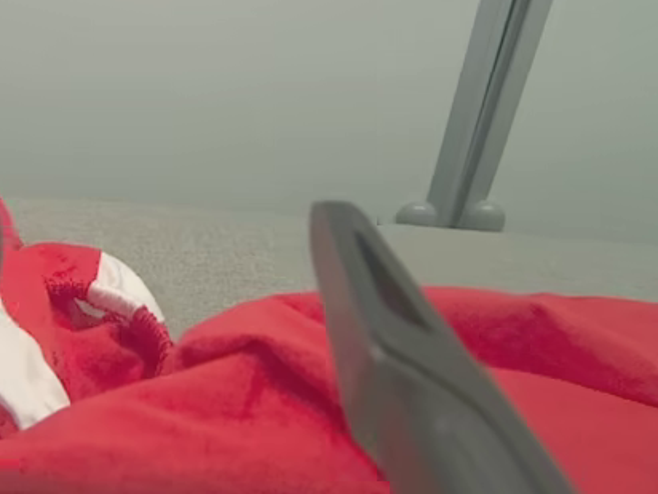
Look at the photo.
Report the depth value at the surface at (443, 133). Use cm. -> 76.8 centimetres
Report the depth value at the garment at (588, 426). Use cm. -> 27.1 centimetres
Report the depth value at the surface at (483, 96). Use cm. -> 76.1 centimetres
